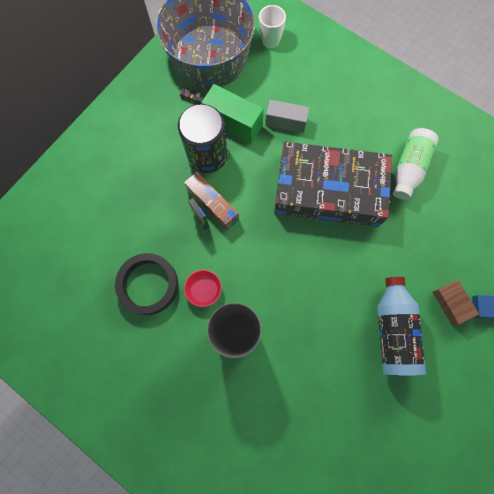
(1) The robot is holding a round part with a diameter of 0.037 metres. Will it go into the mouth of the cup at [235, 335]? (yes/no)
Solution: yes
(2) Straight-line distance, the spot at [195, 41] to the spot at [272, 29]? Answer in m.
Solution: about 0.160 metres
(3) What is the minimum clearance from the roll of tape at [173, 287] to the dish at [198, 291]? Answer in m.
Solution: about 0.014 metres
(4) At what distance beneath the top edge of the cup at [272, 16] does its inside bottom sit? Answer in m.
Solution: about 0.062 metres
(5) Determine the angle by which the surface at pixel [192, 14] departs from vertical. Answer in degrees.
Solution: about 11 degrees
